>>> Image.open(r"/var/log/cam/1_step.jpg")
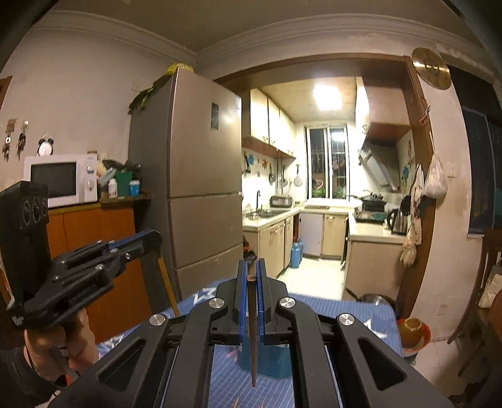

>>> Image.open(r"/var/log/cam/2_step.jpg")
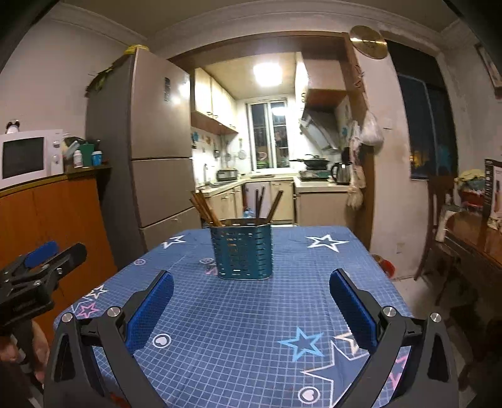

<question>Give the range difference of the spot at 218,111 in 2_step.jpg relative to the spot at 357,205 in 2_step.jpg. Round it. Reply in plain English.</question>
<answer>My estimate is 104 cm.</answer>
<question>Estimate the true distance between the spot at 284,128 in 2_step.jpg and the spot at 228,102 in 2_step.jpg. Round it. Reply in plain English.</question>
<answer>That's roughly 120 cm.</answer>
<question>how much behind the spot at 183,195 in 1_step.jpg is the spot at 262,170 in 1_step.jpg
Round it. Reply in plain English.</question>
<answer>by 205 cm</answer>
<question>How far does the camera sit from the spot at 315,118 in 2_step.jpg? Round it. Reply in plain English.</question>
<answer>Depth: 192 cm.</answer>
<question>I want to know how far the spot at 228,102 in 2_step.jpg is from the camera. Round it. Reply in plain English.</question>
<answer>Looks like 271 cm.</answer>
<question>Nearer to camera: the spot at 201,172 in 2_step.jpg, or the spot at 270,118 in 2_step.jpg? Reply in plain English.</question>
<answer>the spot at 201,172 in 2_step.jpg</answer>
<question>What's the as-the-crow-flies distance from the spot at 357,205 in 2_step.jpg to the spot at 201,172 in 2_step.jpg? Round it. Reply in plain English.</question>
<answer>Looks like 212 cm.</answer>
